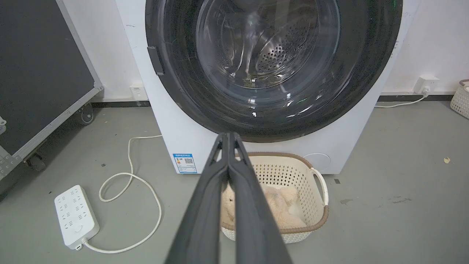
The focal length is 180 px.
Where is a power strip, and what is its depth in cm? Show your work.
Pixel: (75, 215)
Endpoints: (60, 224), (92, 211)
Span in pixels = √((92 - 60)² + (224 - 211)²) = 35 px
Real span ≈ 10.9 cm
Depth = focal length × real span / span in pixels = 180 × 10.9 / 35 = 56.1 cm
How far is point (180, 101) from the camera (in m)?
0.444
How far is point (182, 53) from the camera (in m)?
0.394
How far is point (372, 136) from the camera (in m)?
0.828
